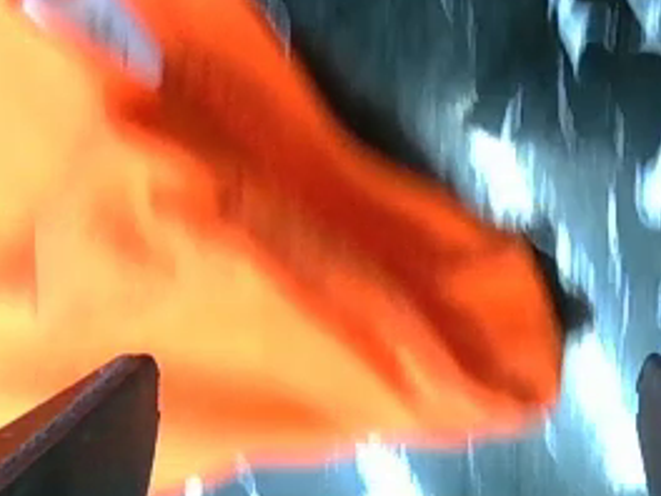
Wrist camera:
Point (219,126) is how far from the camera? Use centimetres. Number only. 21.3
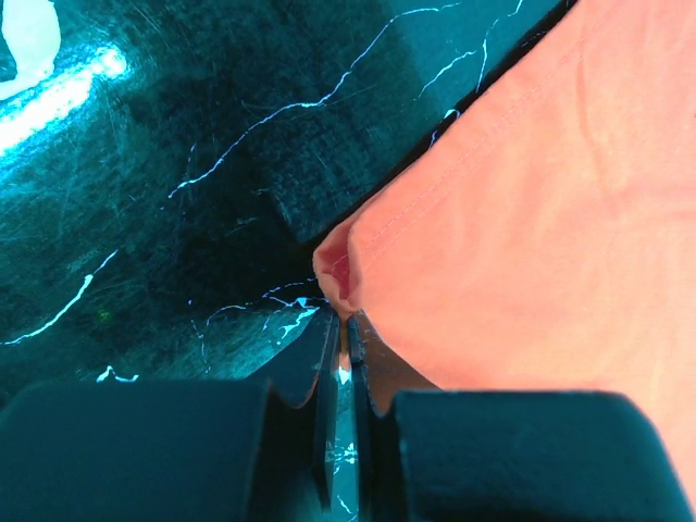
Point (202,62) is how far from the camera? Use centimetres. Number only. 11.8
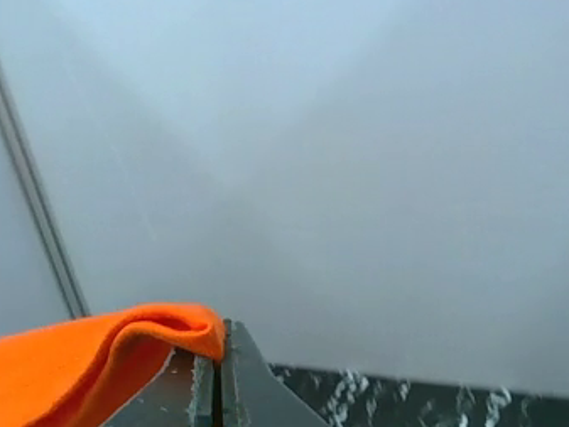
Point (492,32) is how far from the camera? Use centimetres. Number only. 75.8
